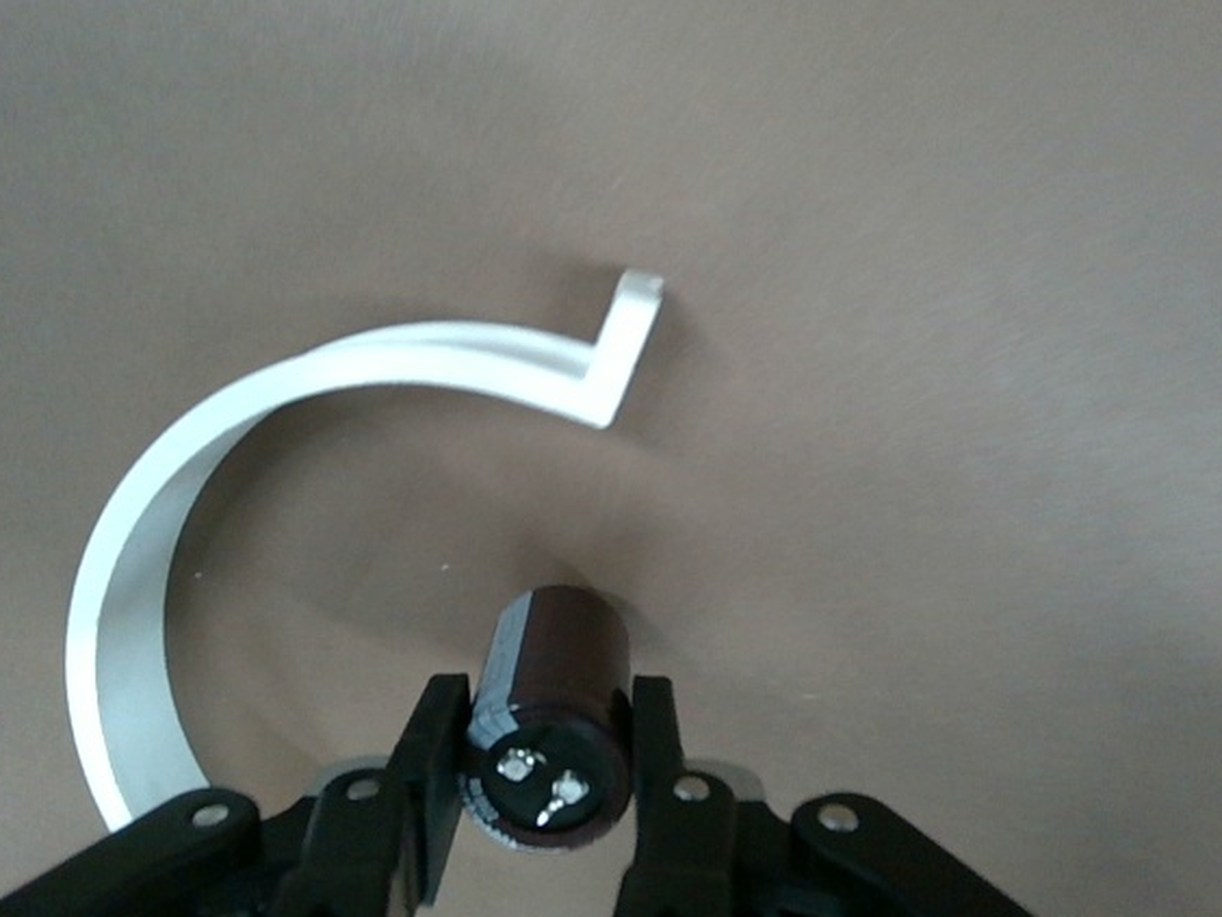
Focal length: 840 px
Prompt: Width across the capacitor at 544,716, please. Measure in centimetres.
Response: I'd say 2.6 centimetres.

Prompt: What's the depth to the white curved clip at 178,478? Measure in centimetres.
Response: Around 16.2 centimetres.

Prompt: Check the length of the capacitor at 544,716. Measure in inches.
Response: Looks like 1.9 inches.

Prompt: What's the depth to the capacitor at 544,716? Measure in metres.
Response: The depth is 0.131 metres.

